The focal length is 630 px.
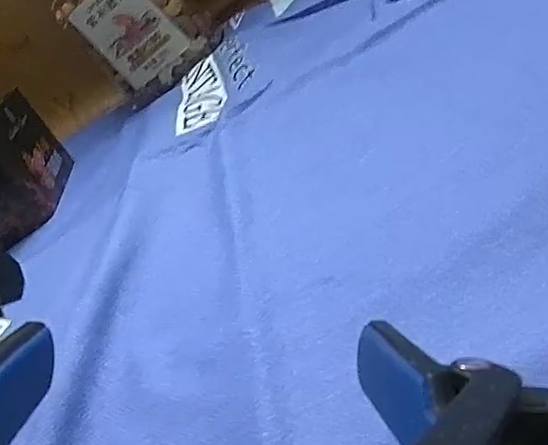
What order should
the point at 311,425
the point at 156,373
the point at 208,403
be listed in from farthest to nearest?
the point at 156,373
the point at 208,403
the point at 311,425

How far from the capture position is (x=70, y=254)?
354 mm

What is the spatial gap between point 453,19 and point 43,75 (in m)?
0.436

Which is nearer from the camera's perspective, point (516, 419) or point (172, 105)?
point (516, 419)

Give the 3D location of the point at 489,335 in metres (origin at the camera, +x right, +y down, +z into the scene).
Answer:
(0.061, 0.032, 0.170)

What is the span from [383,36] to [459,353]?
216mm

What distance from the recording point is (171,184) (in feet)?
1.113

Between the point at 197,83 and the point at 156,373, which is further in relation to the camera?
the point at 197,83

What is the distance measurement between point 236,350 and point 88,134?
0.401m

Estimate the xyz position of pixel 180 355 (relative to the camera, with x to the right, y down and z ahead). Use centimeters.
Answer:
(-3.5, 5.1, 23.7)

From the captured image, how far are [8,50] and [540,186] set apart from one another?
0.537 m

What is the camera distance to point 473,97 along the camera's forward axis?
0.835 ft

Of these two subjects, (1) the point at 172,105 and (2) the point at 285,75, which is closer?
(2) the point at 285,75

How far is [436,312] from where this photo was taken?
188 millimetres

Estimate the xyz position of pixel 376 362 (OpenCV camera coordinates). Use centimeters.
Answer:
(2.0, 2.8, 12.2)

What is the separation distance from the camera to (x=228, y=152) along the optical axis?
330 millimetres

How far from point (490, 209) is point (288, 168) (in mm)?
111

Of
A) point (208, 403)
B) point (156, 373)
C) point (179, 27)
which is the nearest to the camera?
point (208, 403)

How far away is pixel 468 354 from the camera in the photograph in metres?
0.170

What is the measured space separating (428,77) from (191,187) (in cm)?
13.2

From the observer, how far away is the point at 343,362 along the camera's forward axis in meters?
0.193

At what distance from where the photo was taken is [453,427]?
78 millimetres

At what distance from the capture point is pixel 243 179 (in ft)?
0.996
